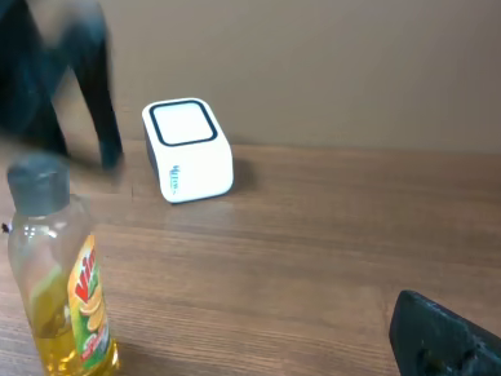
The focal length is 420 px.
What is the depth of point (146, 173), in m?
0.565
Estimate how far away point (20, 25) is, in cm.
14.5
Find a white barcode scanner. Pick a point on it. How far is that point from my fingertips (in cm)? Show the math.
Where the fingertips would meet: pixel (188, 310), depth ≈ 9.5 cm
White barcode scanner: pixel (187, 150), depth ≈ 48.1 cm
Forward = object depth - fingertip depth = 48.1 - 9.5 = 38.6 cm
Right of the fingertips ≈ -0.2 cm
Down from the fingertips ≈ -4.2 cm
Total distance = √(forward² + right² + down²) = √(38.6² + (-0.2)² + (-4.2)²) = 38.8 cm
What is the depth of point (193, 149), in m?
0.483
